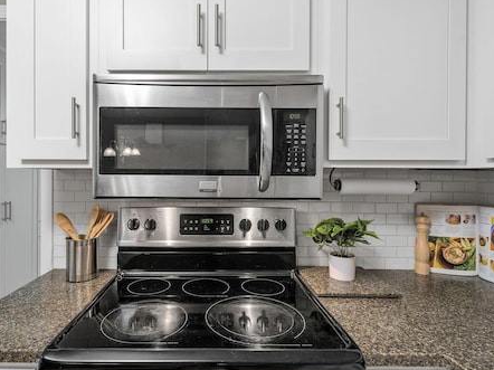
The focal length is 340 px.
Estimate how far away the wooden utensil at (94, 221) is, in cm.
148.9
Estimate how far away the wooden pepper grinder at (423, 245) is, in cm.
150.2
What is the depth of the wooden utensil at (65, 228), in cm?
146.1
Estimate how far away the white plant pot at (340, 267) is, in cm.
139.1
